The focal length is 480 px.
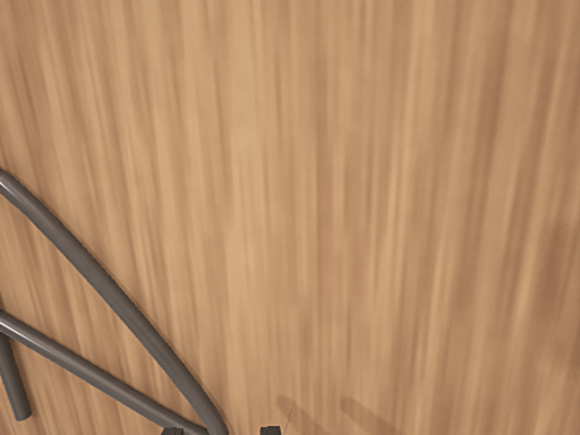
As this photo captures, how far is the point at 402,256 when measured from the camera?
0.135 m

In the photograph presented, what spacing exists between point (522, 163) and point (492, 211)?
0.046 ft

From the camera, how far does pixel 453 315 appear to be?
13.8cm

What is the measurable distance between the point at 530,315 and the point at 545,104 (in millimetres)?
57

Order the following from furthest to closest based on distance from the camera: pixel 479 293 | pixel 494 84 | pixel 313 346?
pixel 313 346, pixel 479 293, pixel 494 84

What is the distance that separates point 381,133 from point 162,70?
0.202 ft

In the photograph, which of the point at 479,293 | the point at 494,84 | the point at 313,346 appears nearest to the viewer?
the point at 494,84

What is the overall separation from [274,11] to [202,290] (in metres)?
0.088

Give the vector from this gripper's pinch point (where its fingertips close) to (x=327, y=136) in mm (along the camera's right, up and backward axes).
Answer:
(27, 76, -6)

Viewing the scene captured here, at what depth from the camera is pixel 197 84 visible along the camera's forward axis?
0.428 feet

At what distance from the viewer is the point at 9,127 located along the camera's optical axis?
0.497 ft

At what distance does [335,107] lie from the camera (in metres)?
0.124

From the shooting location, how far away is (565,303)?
129 millimetres

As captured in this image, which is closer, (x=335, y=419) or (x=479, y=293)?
(x=479, y=293)

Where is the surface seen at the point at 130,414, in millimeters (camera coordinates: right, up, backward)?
(-63, -78, -191)

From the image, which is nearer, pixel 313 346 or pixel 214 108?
pixel 214 108

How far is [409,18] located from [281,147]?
45mm

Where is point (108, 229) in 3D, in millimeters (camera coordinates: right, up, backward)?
(-59, -4, -157)

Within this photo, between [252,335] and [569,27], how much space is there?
0.122 meters

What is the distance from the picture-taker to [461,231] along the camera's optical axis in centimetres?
12.8

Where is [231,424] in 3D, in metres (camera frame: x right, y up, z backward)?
(-0.022, -0.077, -0.179)

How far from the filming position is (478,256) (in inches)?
5.10

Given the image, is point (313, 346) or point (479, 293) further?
point (313, 346)

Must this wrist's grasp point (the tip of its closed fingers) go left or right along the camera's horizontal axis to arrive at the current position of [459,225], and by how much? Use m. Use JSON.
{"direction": "right", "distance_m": 0.062}

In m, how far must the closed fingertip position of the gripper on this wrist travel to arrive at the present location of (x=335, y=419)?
0.057

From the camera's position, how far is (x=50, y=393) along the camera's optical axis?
7.80 inches
